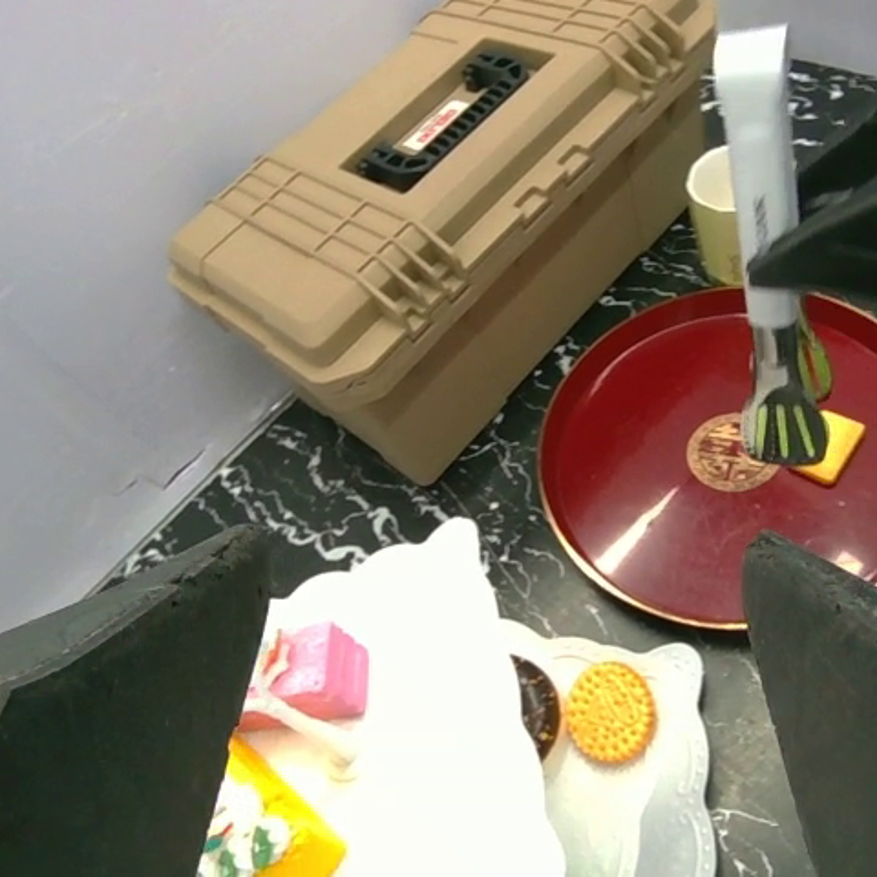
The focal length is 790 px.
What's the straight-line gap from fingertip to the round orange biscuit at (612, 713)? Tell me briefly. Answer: roughly 27.0 cm
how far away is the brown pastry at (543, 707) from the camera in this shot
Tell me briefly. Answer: About 39.1 cm from the camera.
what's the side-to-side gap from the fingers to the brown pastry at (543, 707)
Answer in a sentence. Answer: It comes to 1.6 cm to the right.
